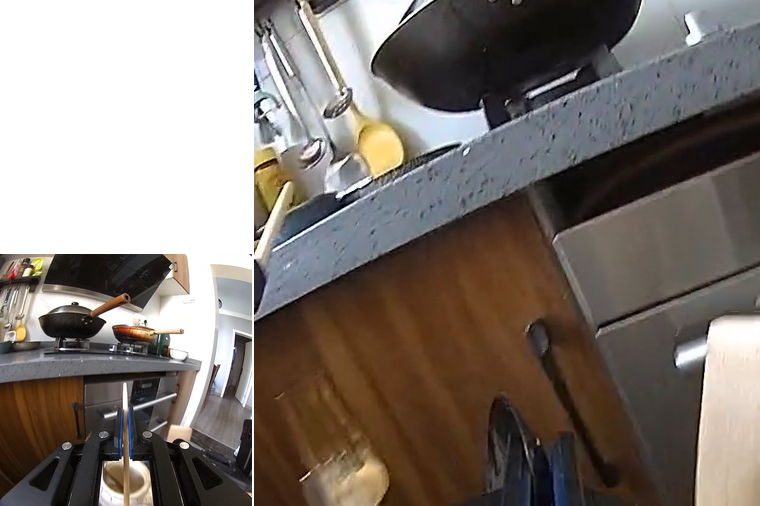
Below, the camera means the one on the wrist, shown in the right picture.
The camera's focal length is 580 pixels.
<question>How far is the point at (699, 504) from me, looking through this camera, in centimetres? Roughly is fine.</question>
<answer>14 cm</answer>
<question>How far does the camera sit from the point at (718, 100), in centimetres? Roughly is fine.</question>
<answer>34 cm</answer>
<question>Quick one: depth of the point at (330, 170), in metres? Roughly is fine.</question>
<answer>1.01 m</answer>
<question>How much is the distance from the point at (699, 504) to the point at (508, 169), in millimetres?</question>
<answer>275 mm</answer>
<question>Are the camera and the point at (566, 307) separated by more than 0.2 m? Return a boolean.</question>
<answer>true</answer>
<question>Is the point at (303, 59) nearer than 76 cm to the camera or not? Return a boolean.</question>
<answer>false</answer>
